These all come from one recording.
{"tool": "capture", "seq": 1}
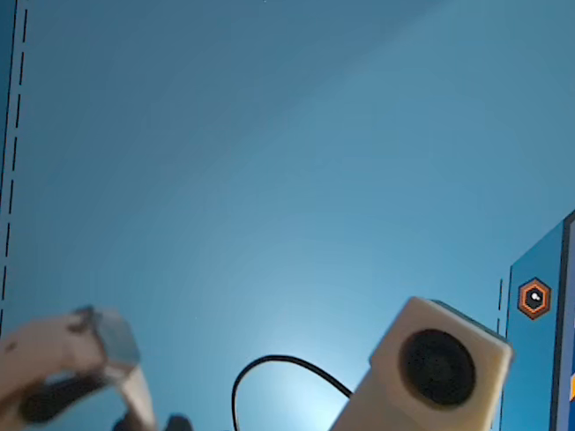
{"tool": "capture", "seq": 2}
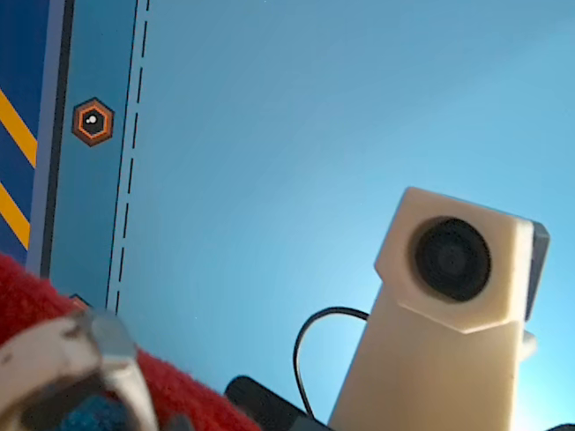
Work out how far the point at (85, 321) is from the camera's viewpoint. 3.0 inches
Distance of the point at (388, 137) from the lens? 24.7 inches
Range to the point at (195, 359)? 25.5 inches
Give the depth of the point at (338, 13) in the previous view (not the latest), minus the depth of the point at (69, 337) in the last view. 24.5 inches
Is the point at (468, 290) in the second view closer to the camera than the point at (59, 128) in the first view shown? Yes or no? Yes
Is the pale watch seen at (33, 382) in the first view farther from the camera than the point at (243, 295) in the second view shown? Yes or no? No
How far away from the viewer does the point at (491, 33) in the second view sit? 24.4 inches
